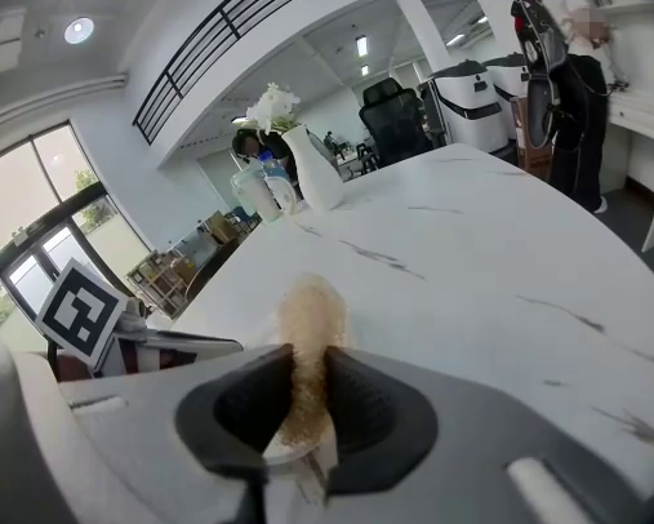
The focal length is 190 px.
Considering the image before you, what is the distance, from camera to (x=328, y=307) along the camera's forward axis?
0.104 metres

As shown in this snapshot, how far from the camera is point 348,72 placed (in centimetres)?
355.5

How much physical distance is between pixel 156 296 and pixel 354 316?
319.4 cm

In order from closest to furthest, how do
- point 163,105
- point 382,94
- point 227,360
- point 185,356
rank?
point 227,360 < point 185,356 < point 382,94 < point 163,105

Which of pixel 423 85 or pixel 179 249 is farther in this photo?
pixel 179 249

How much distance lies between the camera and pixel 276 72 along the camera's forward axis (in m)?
2.540

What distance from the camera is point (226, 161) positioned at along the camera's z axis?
4.548 meters

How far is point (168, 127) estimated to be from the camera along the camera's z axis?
2.494m

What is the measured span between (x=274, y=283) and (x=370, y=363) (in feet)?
0.798

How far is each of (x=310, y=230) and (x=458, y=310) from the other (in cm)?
31.8

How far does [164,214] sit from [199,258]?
122.1 centimetres

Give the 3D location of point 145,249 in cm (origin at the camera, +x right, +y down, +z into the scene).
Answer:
(-366.7, -19.9, 299.9)

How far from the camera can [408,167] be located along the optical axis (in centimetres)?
45.8

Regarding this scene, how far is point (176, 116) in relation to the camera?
236.2 centimetres

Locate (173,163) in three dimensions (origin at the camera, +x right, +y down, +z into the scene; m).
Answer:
(-3.503, -2.245, 3.366)

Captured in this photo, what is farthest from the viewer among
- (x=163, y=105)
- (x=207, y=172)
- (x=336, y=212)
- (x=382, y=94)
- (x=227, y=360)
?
(x=207, y=172)

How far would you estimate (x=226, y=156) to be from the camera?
179.83 inches

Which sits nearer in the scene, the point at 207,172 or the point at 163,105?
the point at 163,105

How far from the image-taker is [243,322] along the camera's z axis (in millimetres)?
257

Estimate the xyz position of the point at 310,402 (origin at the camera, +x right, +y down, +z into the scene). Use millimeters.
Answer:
(-8, 81, 100)

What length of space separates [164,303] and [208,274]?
7.092ft

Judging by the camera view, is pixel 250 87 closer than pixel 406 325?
No

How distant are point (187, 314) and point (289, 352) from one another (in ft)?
1.303
